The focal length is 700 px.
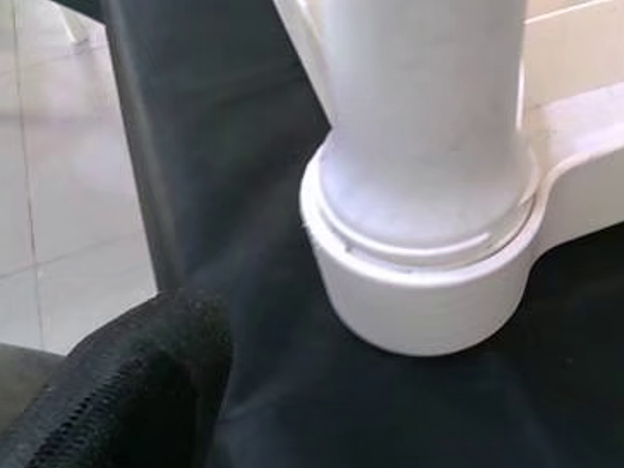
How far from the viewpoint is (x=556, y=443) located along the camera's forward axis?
0.478 ft

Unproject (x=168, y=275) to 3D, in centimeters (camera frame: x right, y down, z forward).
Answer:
(-4.0, 1.2, 20.2)

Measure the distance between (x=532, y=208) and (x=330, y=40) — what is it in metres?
0.057

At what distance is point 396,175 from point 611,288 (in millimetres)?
72

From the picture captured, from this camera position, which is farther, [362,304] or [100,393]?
[362,304]

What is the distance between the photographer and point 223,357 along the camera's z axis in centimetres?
9.4

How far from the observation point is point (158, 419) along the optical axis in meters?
0.078

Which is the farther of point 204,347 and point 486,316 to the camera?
point 486,316

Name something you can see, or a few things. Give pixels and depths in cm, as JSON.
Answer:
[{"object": "socket", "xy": [420, 268], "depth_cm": 13.9}]

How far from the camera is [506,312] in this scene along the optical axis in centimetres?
16.0

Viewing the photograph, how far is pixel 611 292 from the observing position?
166mm

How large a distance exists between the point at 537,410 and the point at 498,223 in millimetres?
46

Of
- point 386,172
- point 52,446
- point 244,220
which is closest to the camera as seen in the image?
point 52,446

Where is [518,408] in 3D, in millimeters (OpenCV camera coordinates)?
(46, 39, 152)

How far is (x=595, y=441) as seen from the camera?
0.474 feet

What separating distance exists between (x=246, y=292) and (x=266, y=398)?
0.105ft

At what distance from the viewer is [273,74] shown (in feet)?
0.800

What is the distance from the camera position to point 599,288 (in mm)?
167
